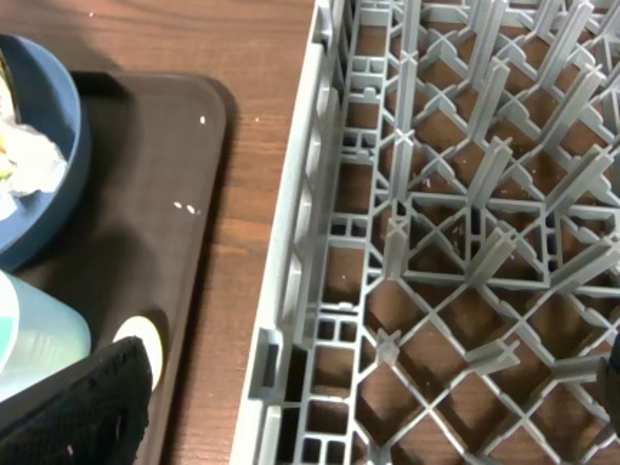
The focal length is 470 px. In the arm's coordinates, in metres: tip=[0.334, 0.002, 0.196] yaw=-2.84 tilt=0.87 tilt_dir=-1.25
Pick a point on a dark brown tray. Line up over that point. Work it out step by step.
Dark brown tray: pixel (118, 265)
Going straight down, the gripper lands at: (376, 407)
Error right in the picture ≈ -0.176 m
Error up in the picture ≈ 0.087 m
Picture right, in the arm's axes = (cos(yaw), sin(yaw)) = (cos(-2.84), sin(-2.84)) = (-0.955, -0.297)
Picture up, in the arm's axes = (-sin(yaw), cos(yaw)) = (0.297, -0.955)
Move = error right · picture right + error up · picture up = -0.176 · (-0.955, -0.297) + 0.087 · (0.297, -0.955) = (0.194, -0.031) m
Goal = tip + move = (0.334, 0.002) + (0.194, -0.031) = (0.528, -0.029) m
Distance to move = √(0.194² + (-0.031)²) = 0.196 m
Already lined up (within 0.02 m)? 0.196 ≥ 0.02, so no
